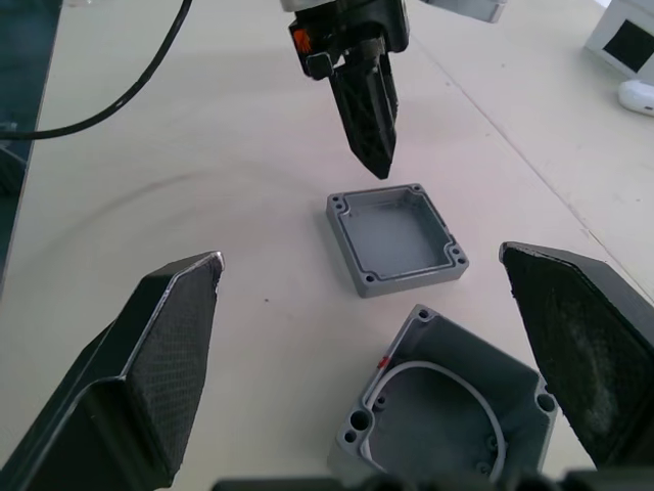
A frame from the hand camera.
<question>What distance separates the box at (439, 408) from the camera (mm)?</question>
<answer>201 mm</answer>
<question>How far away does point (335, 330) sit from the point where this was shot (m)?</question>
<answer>0.229 m</answer>
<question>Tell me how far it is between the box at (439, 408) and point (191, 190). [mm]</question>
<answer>210 mm</answer>
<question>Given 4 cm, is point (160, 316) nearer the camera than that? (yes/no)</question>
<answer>no</answer>
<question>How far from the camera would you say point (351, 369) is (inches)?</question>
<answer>8.5 in</answer>
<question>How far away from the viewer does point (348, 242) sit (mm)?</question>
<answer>252 mm</answer>
